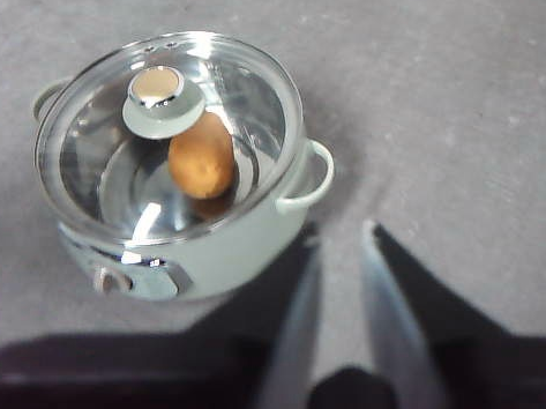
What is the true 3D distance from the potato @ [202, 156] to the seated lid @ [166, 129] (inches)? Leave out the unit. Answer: 2.5
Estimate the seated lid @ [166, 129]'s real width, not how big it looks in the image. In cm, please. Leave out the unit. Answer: 23.6
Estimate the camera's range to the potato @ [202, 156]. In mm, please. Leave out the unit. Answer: 497
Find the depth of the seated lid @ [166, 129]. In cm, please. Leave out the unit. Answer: 43.9
